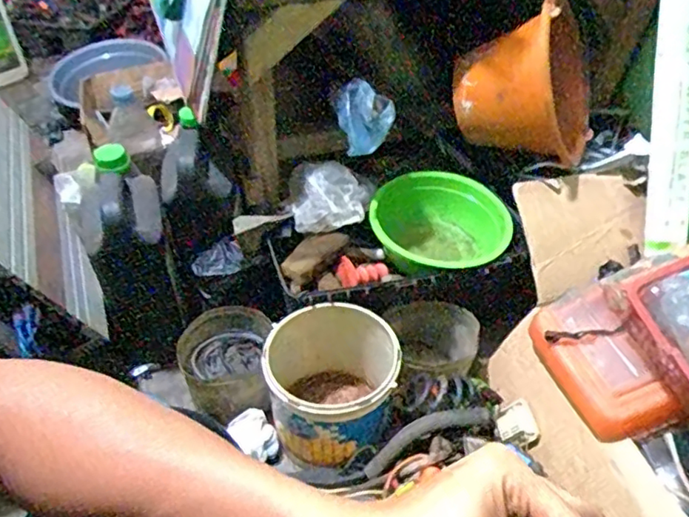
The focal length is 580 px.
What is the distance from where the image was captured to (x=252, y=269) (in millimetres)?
935

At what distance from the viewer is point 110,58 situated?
1661 mm

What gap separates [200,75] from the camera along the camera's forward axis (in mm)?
829

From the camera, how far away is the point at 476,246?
101.1cm

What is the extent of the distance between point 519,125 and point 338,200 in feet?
1.029

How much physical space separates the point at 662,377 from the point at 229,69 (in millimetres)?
697

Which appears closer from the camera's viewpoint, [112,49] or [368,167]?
[368,167]

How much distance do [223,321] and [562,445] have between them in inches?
20.81

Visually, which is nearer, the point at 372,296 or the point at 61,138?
the point at 372,296

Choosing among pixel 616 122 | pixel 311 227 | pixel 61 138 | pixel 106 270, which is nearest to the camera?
pixel 106 270

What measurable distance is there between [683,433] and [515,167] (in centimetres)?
48.3

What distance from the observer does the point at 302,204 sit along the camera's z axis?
93.3cm

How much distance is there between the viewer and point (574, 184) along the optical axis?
92.4cm

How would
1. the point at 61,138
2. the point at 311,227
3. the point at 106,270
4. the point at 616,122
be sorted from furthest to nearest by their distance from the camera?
the point at 61,138 > the point at 616,122 > the point at 311,227 > the point at 106,270

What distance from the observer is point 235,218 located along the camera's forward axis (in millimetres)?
943

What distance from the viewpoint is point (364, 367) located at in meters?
0.953

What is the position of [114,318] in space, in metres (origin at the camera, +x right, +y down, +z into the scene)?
(-0.334, 0.086, 0.845)

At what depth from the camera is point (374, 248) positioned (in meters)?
0.977

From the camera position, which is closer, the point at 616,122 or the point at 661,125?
the point at 661,125

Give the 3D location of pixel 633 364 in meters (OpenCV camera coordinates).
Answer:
(0.370, 0.135, 0.747)

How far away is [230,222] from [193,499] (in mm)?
679

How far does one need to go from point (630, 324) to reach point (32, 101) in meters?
1.684

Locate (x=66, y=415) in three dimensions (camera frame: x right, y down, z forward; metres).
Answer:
(-0.147, 0.082, 0.307)
